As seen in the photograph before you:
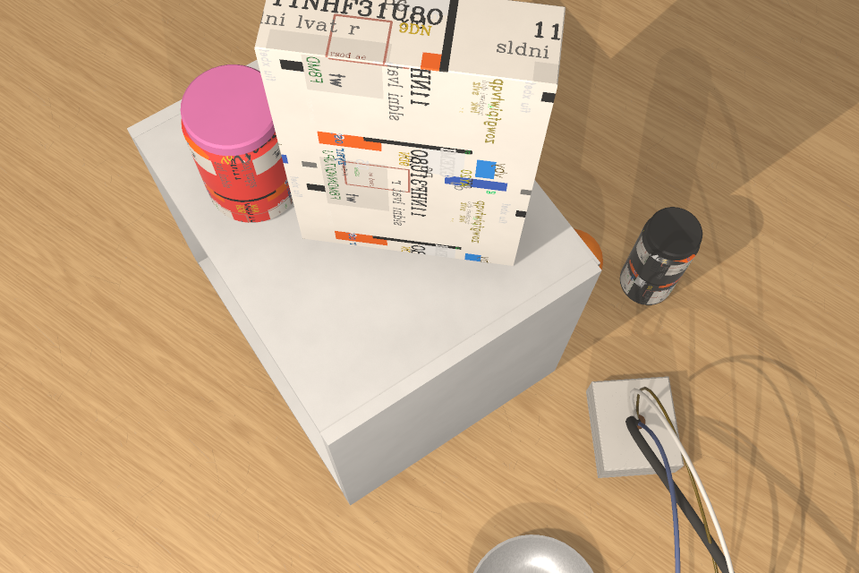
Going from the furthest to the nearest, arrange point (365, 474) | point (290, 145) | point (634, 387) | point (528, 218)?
1. point (634, 387)
2. point (365, 474)
3. point (528, 218)
4. point (290, 145)

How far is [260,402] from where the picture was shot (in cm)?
113.1

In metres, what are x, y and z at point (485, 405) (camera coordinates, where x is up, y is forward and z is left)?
(-0.130, 1.070, -0.061)

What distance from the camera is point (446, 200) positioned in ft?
2.502

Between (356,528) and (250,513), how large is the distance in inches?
4.68

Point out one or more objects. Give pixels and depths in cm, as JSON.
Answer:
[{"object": "jar", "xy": [660, 255], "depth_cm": 105.5}]

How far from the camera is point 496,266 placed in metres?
0.865

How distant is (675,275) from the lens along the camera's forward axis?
1.092 m

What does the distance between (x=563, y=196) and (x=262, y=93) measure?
555 millimetres

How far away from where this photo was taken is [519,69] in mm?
603

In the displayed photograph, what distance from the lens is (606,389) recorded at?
1097 mm

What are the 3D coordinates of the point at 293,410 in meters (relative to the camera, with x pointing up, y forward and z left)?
(-0.142, 1.115, 0.156)

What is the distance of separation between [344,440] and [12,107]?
747mm

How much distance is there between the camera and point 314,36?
1.999 ft

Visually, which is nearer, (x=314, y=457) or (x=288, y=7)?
(x=288, y=7)

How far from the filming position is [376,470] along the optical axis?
101.0 centimetres

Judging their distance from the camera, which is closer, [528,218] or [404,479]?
[528,218]

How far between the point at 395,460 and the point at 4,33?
0.804 m
